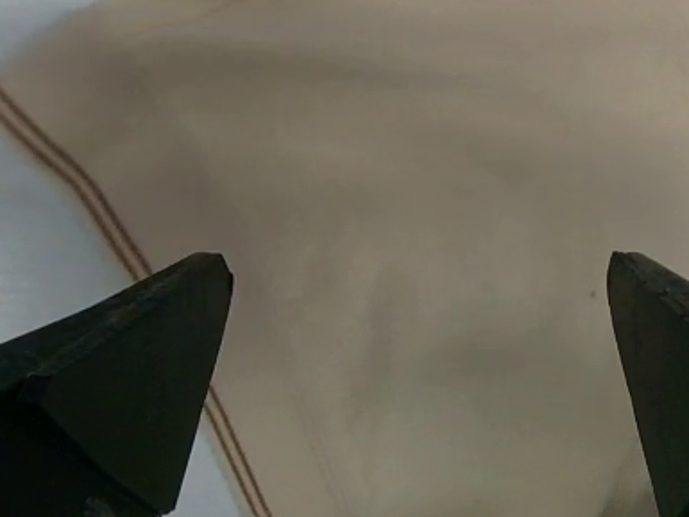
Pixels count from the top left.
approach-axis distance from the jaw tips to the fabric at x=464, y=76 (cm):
8.7
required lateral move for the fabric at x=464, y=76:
right
